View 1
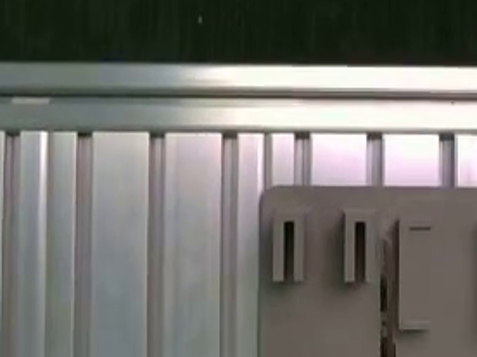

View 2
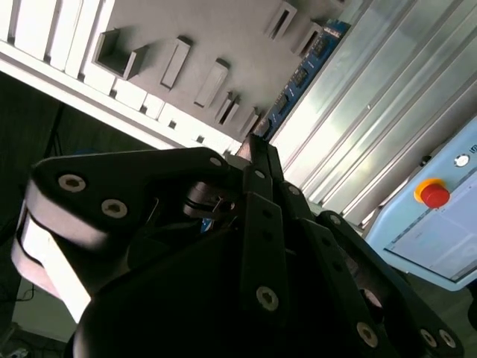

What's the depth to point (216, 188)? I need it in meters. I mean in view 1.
0.380 meters
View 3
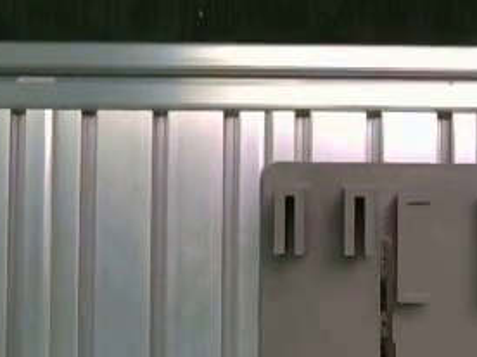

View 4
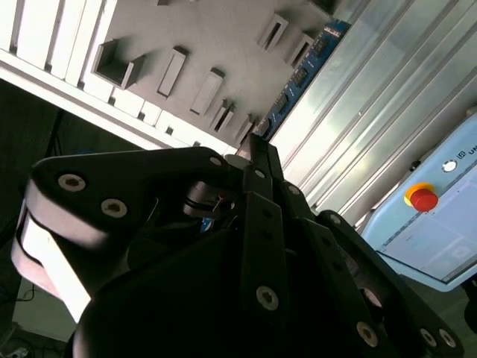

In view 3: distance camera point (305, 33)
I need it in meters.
1.198 meters
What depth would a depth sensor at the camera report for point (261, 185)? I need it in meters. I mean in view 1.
0.376 meters
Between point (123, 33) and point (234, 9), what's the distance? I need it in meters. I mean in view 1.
0.196 meters
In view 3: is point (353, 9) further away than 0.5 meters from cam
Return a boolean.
true
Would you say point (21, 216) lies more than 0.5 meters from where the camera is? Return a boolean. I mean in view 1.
false
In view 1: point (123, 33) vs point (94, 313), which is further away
point (123, 33)
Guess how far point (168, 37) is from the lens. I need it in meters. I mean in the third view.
1.233 meters
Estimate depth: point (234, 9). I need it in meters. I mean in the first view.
1.209 meters
